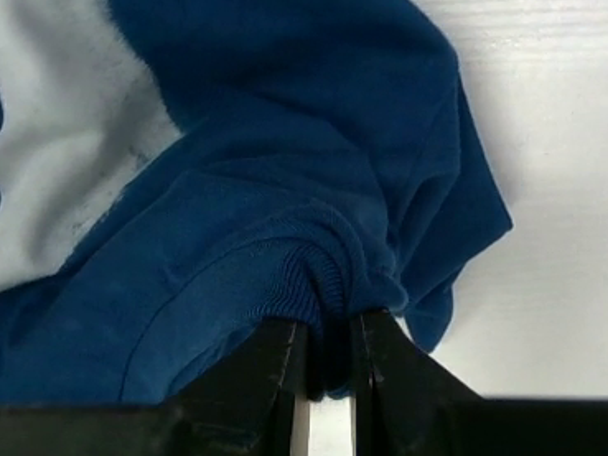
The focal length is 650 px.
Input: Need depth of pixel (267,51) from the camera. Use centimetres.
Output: 21.9 cm.
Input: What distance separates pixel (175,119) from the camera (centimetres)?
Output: 23.3 cm.
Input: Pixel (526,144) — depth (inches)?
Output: 9.5 in.
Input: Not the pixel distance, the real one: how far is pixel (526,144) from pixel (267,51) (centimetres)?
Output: 10.3 cm.
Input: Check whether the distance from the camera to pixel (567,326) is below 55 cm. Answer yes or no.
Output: Yes.
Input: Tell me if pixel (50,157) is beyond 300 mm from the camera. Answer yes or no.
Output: No.
